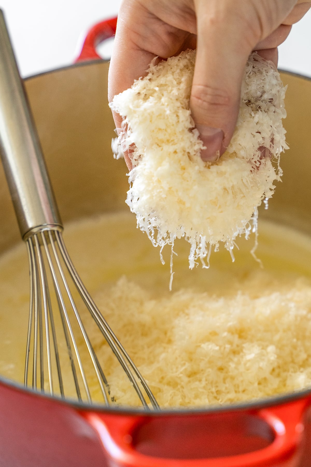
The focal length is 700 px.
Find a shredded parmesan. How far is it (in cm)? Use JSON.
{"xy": [179, 162], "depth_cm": 35.0}
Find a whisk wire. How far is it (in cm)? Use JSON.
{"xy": [105, 328], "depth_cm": 38.6}
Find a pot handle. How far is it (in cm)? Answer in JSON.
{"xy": [96, 39], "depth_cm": 49.9}
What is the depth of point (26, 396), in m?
0.297
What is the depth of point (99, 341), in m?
0.435
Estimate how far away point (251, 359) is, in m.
0.403
